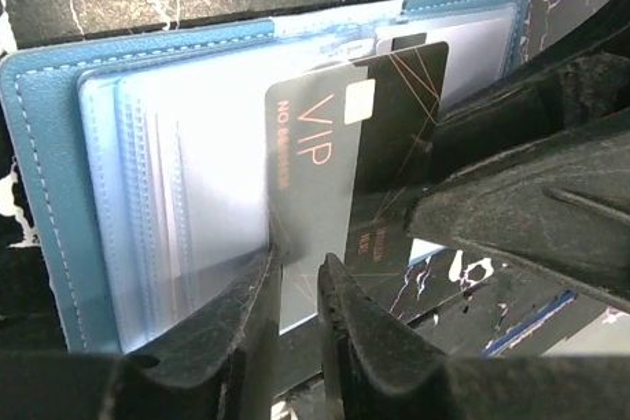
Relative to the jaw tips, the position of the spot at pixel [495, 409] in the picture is lower.
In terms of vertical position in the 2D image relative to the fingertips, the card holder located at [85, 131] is further up.
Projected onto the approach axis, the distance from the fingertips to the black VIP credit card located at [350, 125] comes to 2.4 centimetres.
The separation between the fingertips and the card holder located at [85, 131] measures 6.7 centimetres.
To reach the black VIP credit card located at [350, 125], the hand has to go right.
